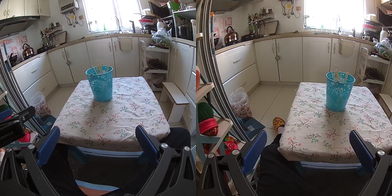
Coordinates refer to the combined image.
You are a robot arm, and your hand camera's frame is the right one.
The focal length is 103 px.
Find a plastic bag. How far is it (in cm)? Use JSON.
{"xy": [241, 102], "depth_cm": 83.0}
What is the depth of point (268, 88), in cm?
149.7
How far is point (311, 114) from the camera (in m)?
0.457
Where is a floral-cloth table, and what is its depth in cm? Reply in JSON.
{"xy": [316, 127], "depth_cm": 39.7}
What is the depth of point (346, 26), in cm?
132.3
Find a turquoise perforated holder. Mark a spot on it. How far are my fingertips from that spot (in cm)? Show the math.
Where the fingertips would meet: at (307, 128), depth ≈ 13.1 cm
Turquoise perforated holder: at (339, 94), depth ≈ 40.6 cm
Forward = object depth - fingertip depth = 40.6 - 13.1 = 27.5 cm
Right of the fingertips ≈ 13.0 cm
Down from the fingertips ≈ -6.8 cm
Straight-line distance = √(forward² + right² + down²) = √(27.5² + 13.0² + (-6.8)²) = 31.2 cm
